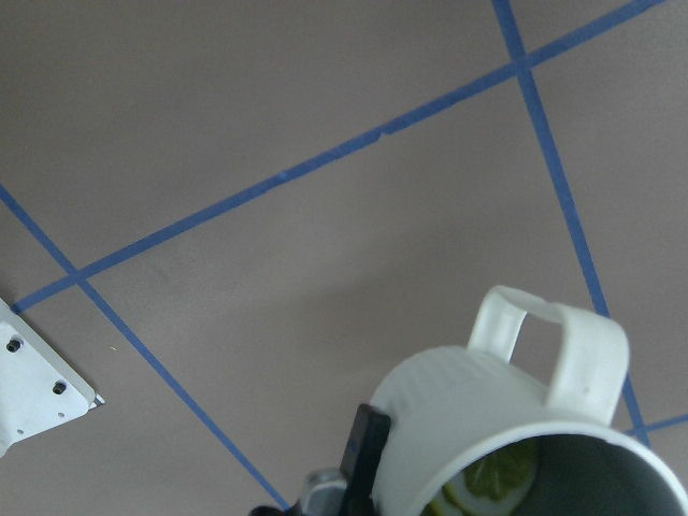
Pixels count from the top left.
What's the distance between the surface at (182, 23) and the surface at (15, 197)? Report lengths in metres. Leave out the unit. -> 0.201
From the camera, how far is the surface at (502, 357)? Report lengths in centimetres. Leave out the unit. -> 26.2
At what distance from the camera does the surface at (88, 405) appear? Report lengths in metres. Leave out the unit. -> 0.503
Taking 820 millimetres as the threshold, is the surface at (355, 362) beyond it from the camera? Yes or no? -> no
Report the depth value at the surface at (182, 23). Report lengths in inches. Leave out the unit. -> 13.0
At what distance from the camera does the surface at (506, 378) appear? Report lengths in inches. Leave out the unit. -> 8.2
